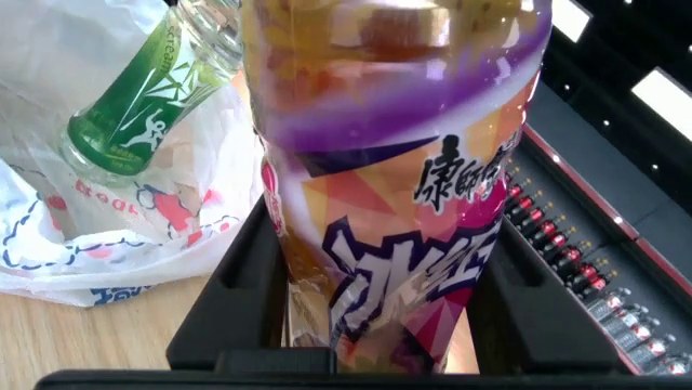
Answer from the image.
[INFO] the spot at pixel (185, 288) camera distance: 12.1 inches
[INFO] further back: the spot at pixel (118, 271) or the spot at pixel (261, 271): the spot at pixel (118, 271)
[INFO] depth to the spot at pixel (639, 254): 78.4 inches
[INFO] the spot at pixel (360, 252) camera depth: 3.0 inches
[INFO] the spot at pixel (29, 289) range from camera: 7.7 inches
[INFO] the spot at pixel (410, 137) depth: 2.5 inches
